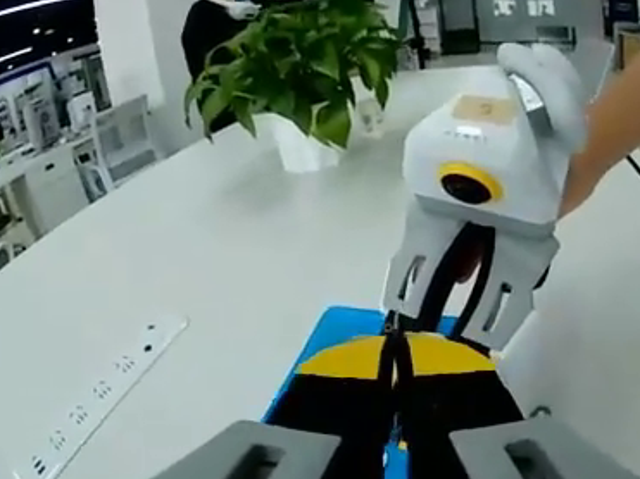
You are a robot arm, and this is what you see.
Determine the distance from the potted plant seen at [301, 68] to the spot at [630, 352]. In inches, please. Digits only.
Answer:
21.7
Let me know the depth of the potted plant seen at [301, 68]. In inches, please. Digits only.
Answer:
20.3
Would you say the spot at [361, 264] is behind the spot at [630, 352], depth-wise, from the camera's view? (yes/no)
Answer:
Yes
How far do you reckon the spot at [259, 166] is from the spot at [387, 472] (inches)? Digits only.
Answer:
26.5
the camera and the spot at [387, 472] more than 20 in apart? (yes/no)
Answer:
No
How do the spot at [259, 166] and the spot at [152, 74] compare, which is closer to the camera?
Answer:
spot at [259, 166]
I want to know how far the spot at [528, 273] is from the camera. In inches, please. Digits only.
Answer:
6.1
Tell me how far into the scene the spot at [133, 43] sits, measured from the camera. In inches, please. Digits only.
Answer:
100.8
